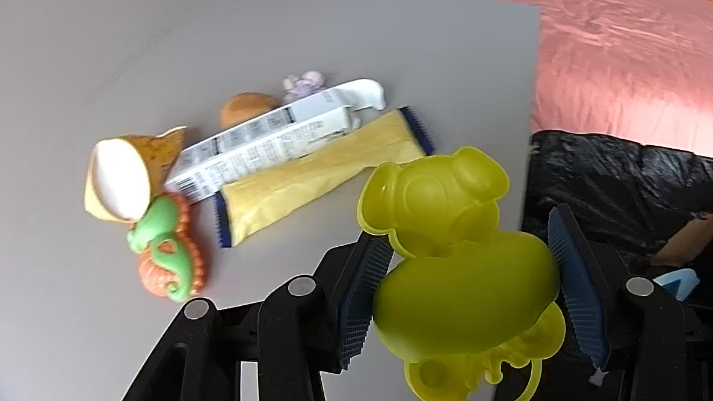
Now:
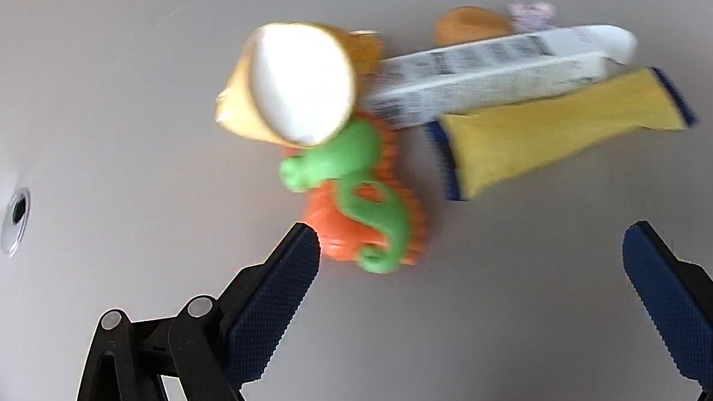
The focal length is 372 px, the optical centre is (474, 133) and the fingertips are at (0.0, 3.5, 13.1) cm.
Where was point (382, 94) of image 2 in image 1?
[179, 176]
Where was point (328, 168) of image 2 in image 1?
[147, 234]
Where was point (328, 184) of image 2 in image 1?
[148, 245]
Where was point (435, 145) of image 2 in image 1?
[217, 208]
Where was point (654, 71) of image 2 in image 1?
[401, 112]
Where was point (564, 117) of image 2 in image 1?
[298, 172]
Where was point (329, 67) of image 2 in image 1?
[133, 166]
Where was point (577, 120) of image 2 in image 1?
[309, 172]
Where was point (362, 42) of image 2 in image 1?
[161, 141]
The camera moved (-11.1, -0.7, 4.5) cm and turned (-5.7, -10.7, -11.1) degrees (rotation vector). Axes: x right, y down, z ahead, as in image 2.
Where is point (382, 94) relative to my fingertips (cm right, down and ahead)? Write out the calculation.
In image 1: (179, 176)
Lens distortion: too large to triangulate
Depth by eye ≈ 17.0 cm
Right of the camera = (x - centre x) * depth / focal length = (382 - 474) * 17.0 / 372 = -4.2 cm
Down from the camera = (y - centre y) * depth / focal length = (94 - 133) * 17.0 / 372 = -1.8 cm
Offset = (right, down, depth) - fingertips = (-4.2, -1.8, 17.0) - (0.0, 3.5, 13.1) = (-4.2, -5.3, 3.9) cm
Between the fingers? no
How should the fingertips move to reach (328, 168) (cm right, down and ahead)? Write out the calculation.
In image 1: (147, 234)
Lens distortion: too large to triangulate
Depth by eye ≈ 14.2 cm
Right of the camera ≈ -5.9 cm
Down from the camera ≈ 1.4 cm
Offset = (right, down, depth) - fingertips = (-5.9, 1.4, 14.2) - (0.0, 3.5, 13.1) = (-5.9, -2.1, 1.1) cm
Between the fingers? no
